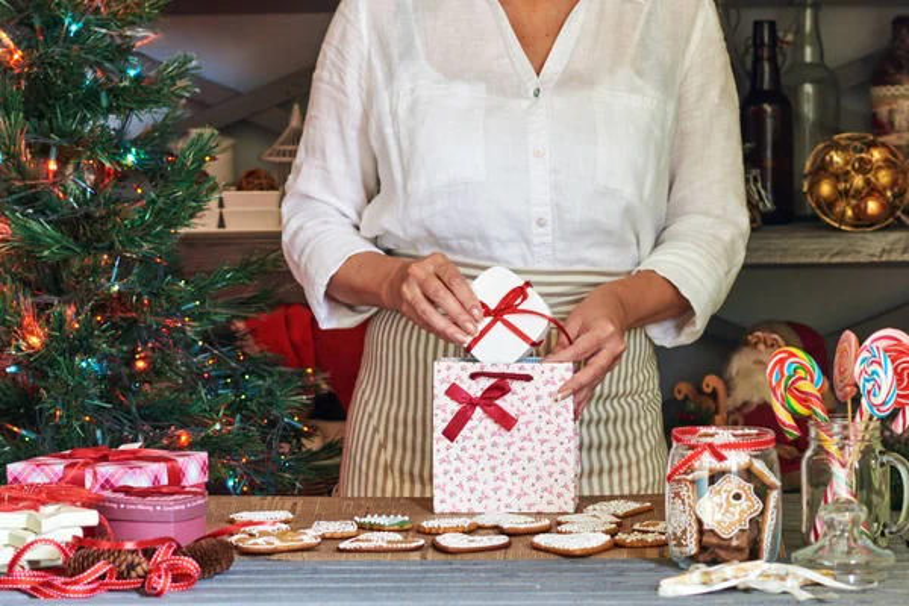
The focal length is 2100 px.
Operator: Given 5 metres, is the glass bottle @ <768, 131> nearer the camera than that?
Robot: Yes
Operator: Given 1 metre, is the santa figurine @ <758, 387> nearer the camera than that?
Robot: No
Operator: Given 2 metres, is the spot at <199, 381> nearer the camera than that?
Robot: No
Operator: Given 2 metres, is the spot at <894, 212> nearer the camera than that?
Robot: No
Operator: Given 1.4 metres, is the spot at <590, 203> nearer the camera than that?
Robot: No
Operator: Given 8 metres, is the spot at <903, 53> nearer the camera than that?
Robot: Yes
